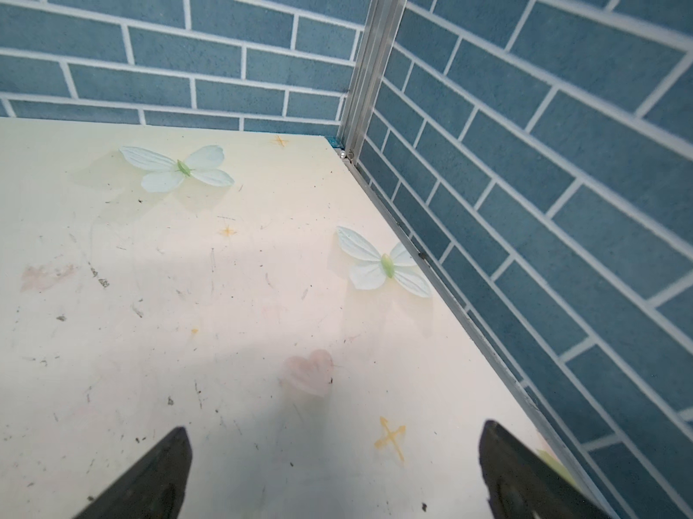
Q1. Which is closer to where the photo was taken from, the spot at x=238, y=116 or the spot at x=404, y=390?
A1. The spot at x=404, y=390

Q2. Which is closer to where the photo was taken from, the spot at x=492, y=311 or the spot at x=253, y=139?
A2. The spot at x=492, y=311

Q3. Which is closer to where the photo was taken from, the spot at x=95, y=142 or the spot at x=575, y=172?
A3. The spot at x=575, y=172

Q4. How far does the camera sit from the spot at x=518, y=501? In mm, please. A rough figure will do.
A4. Approx. 74 millimetres

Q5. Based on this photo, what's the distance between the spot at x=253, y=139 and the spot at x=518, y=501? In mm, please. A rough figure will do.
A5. Approx. 428 millimetres

